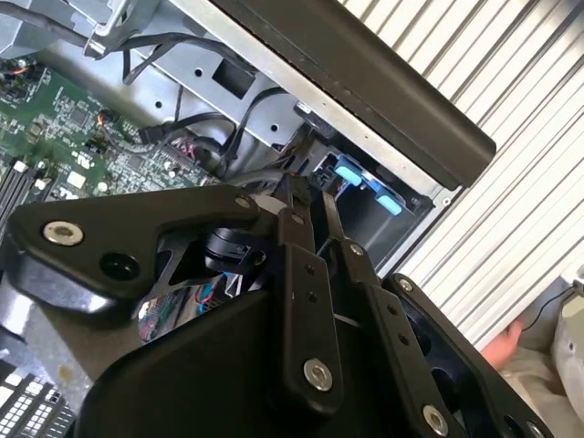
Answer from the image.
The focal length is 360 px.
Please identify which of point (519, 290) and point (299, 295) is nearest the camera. point (299, 295)
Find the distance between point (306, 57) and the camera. ~173 mm
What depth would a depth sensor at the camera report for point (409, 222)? ~225 mm
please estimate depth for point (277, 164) ~269 mm
